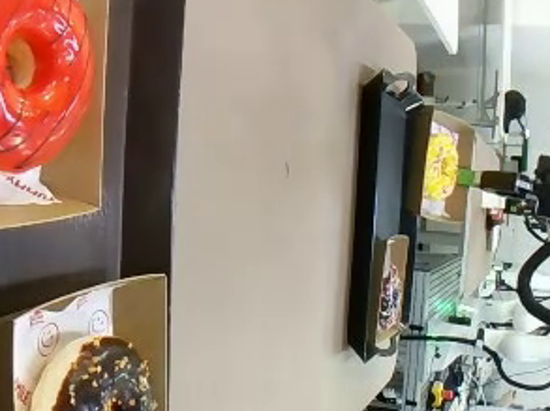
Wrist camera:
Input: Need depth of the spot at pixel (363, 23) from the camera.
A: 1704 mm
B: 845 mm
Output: B
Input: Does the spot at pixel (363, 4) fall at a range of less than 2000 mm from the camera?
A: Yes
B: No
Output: A
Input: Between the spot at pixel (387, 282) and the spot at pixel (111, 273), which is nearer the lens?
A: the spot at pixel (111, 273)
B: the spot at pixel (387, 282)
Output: A
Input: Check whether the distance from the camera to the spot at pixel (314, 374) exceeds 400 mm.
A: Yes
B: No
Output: A
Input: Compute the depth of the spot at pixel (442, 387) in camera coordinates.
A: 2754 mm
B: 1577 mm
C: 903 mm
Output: A
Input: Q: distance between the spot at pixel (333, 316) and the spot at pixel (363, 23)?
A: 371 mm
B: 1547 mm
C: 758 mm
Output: A
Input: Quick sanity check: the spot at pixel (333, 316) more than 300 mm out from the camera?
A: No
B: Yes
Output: B
